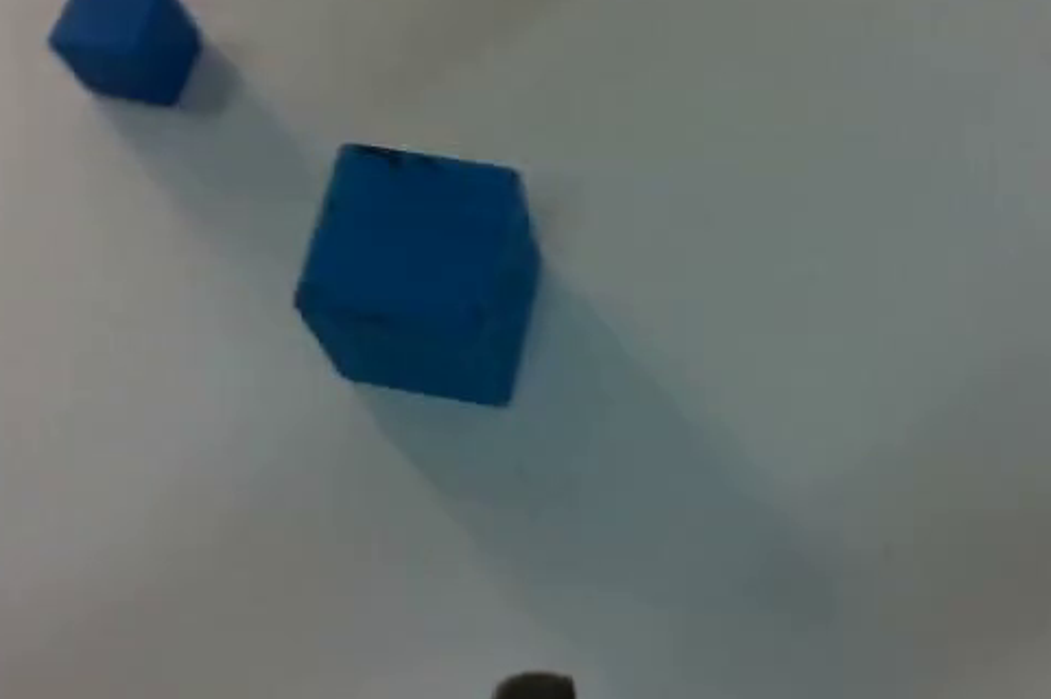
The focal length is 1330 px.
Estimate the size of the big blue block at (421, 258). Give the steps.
True size ≈ 6.5 cm
Endpoints: (399, 387), (439, 159)
Size in pixels = √((439 - 399)² + (387 - 159)²) = 231 px
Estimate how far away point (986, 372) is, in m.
0.372
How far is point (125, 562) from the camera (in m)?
0.364
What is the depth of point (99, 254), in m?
0.404
